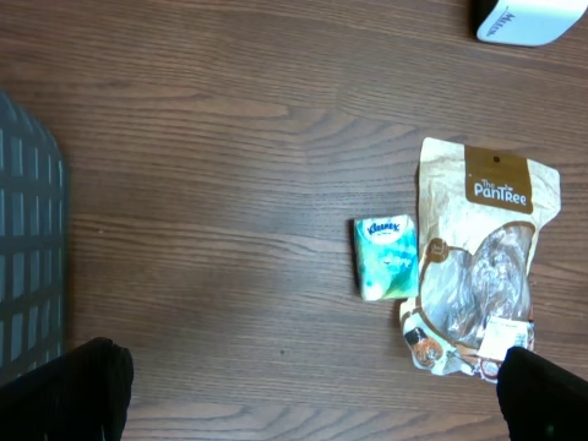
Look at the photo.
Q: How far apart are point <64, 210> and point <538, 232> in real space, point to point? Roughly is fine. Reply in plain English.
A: roughly 444 mm
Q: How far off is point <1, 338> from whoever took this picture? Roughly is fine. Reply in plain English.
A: It's 231 mm away.
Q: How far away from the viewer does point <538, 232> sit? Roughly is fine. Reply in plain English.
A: Point <538, 232> sits about 384 mm away.
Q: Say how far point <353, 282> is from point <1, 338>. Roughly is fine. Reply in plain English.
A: That's roughly 272 mm.
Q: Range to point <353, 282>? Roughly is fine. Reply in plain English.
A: Around 386 mm.
